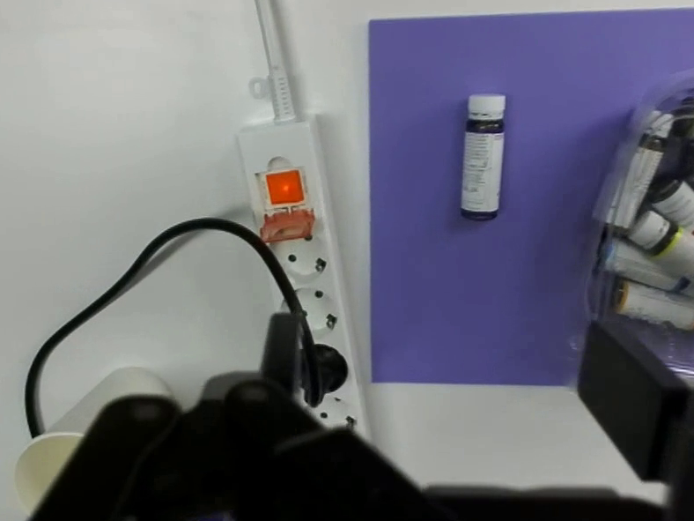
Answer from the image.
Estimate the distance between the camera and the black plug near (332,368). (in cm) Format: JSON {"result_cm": 46}
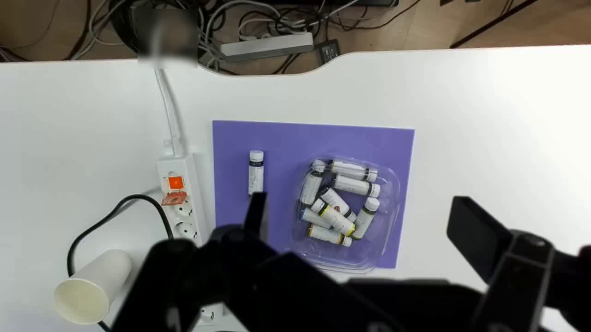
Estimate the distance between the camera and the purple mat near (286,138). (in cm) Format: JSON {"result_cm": 55}
